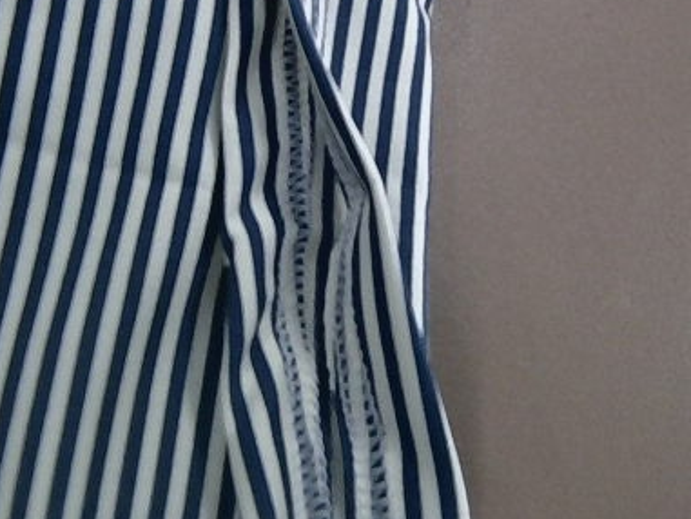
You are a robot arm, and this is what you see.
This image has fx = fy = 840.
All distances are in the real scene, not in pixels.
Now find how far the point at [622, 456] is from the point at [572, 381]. approximately 0.9 inches
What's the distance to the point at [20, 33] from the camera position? approximately 6.3 inches
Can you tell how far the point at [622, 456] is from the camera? approximately 8.3 inches
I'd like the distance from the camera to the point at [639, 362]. approximately 8.5 inches
